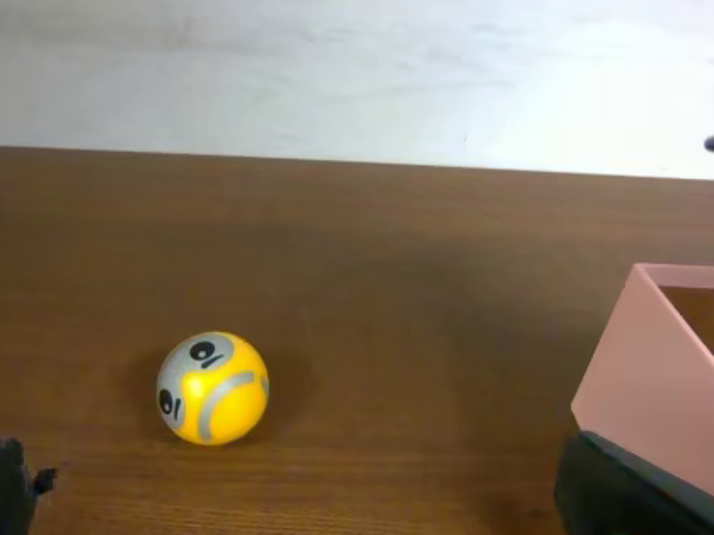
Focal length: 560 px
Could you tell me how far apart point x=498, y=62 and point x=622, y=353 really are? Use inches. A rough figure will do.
15

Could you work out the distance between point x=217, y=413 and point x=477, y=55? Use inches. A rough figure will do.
18

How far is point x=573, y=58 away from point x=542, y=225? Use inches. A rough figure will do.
7

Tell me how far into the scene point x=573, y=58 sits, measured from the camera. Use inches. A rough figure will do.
23

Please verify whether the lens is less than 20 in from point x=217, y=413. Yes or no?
yes

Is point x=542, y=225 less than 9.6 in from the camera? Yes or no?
no

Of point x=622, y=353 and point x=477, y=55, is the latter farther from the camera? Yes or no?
yes

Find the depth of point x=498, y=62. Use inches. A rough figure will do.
23

